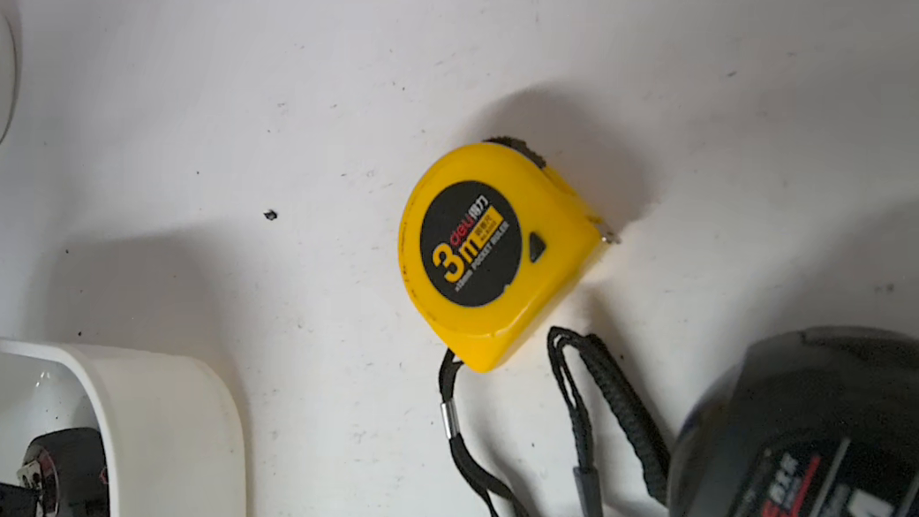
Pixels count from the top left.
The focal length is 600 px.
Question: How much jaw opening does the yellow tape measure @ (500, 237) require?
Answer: Just about 0.057 m.

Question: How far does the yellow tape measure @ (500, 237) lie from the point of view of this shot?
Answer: It's about 0.172 m away.

